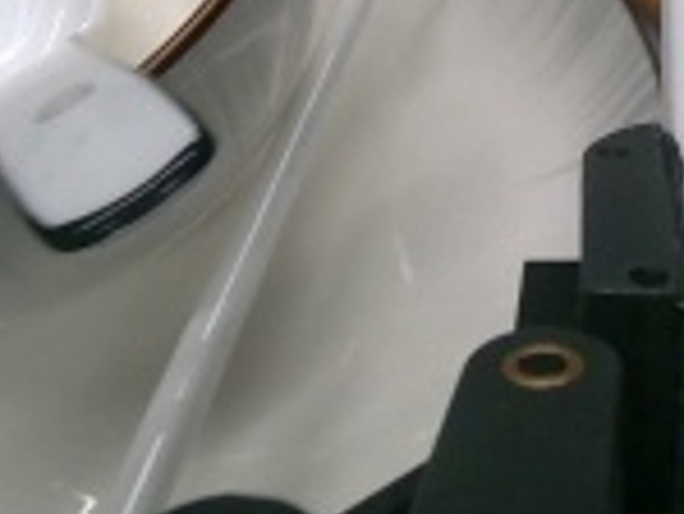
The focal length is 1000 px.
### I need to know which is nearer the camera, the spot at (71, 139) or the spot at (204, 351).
the spot at (71, 139)

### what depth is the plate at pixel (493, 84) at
about 7.4 in

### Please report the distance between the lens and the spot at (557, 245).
about 6.7 in

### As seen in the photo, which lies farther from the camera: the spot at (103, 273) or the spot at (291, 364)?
the spot at (291, 364)

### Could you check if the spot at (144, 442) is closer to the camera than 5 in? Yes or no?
no

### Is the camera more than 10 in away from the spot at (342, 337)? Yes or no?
no

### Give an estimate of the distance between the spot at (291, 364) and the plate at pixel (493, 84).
about 2.5 in

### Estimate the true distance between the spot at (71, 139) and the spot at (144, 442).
about 3.3 in

